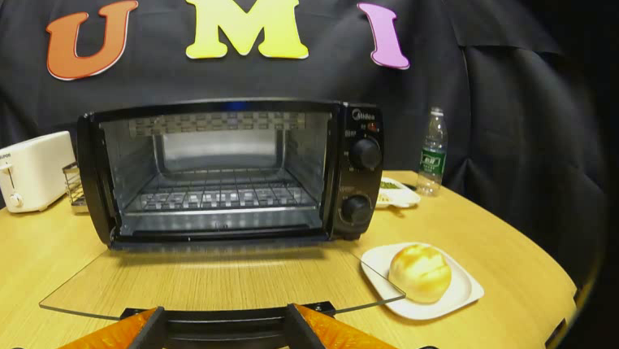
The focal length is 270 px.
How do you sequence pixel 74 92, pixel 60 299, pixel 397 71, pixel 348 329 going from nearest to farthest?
pixel 348 329 → pixel 60 299 → pixel 74 92 → pixel 397 71

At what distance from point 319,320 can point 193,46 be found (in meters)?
0.71

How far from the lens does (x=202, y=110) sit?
217 millimetres

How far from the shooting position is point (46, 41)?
361 millimetres

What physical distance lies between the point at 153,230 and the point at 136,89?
1.621ft

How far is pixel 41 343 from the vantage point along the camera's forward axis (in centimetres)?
7.7

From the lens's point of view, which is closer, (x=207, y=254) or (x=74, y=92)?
(x=207, y=254)

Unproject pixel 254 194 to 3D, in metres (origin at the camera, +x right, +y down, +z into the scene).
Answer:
(-0.076, 0.032, 0.356)

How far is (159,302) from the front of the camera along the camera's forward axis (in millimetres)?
180

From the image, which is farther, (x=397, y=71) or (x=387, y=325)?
(x=397, y=71)

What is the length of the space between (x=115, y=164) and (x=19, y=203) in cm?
31.5

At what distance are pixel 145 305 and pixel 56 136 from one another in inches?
19.03

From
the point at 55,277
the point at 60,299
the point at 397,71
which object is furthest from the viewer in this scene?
the point at 397,71

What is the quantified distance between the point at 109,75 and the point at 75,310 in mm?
646

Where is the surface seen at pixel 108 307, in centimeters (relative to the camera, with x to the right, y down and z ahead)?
(-17.5, 13.7, 15.3)

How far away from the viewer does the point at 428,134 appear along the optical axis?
509mm

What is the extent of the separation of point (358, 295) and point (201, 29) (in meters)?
0.73

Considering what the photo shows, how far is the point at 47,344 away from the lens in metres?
0.08

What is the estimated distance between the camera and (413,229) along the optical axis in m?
0.38

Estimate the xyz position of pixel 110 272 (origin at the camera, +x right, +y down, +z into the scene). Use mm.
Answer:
(-209, 120, 199)

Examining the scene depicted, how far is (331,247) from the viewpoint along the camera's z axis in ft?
1.02

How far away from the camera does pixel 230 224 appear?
0.938 ft

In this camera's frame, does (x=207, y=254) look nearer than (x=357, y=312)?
No
